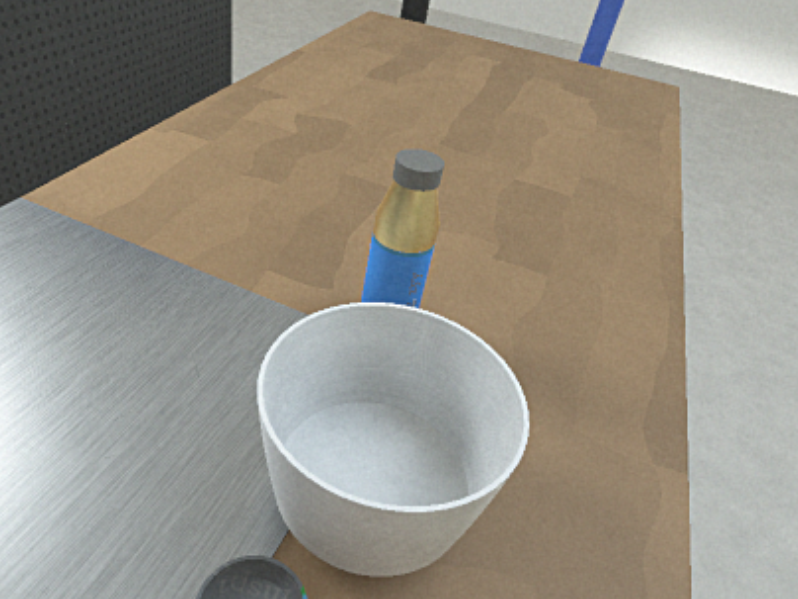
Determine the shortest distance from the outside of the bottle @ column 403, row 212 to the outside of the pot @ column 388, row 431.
approximately 5.2 centimetres

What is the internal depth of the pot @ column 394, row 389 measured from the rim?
approximately 7.2 centimetres

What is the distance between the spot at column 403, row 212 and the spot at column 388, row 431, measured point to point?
approximately 13.5 centimetres

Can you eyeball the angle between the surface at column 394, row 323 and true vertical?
approximately 6°

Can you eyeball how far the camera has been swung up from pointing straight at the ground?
approximately 52°

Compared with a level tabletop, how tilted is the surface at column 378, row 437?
approximately 0°

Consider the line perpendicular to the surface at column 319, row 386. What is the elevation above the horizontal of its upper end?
approximately 9°

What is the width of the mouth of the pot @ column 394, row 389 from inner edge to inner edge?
approximately 12.8 centimetres

